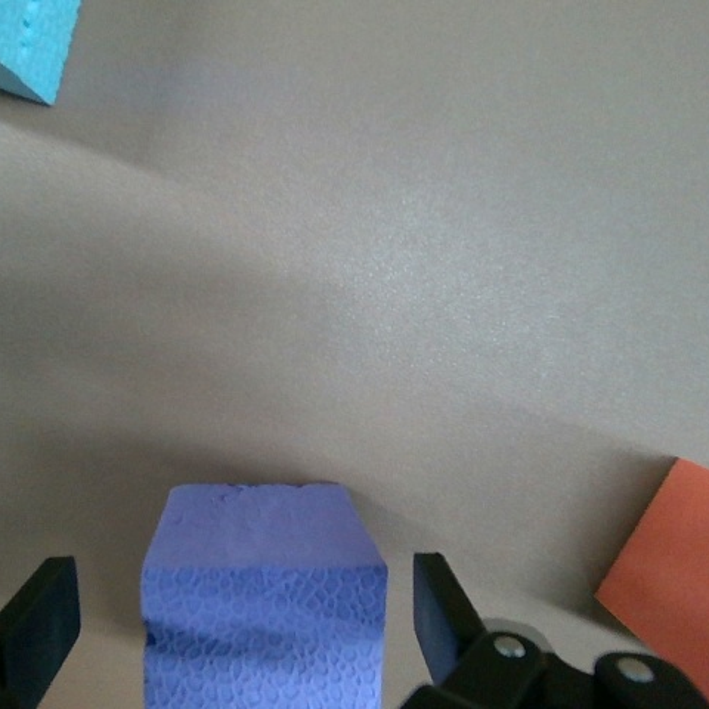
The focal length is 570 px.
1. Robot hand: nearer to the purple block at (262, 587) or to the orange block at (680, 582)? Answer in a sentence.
The purple block is the closer one.
